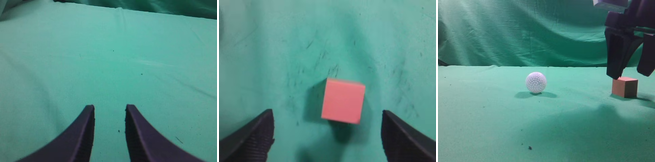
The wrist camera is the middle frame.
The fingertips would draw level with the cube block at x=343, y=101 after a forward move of 1 centimeter.
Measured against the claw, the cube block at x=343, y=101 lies right.
